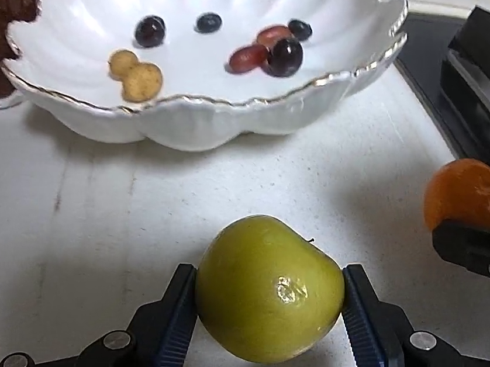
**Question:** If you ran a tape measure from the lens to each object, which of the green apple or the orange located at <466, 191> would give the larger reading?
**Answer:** The orange

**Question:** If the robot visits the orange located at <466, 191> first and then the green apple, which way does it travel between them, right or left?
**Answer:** Left

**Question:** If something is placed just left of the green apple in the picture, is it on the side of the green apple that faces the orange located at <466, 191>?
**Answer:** No

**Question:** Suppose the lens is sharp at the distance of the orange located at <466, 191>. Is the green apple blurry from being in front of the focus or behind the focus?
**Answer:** In front of the focus

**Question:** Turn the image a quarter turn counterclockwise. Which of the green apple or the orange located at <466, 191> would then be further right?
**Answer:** The green apple

